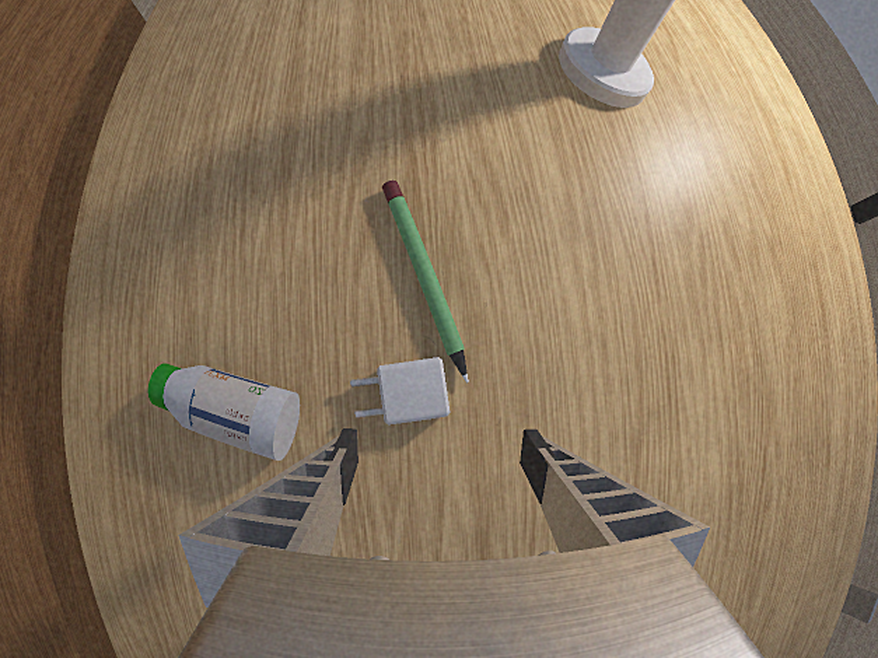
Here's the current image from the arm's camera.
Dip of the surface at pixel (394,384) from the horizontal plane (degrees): 0
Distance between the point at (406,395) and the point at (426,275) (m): 0.074
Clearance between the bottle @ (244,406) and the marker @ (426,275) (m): 0.094
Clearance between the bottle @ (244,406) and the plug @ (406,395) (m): 0.033
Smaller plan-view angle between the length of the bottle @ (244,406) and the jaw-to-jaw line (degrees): 12
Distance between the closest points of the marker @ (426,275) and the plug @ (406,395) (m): 0.005
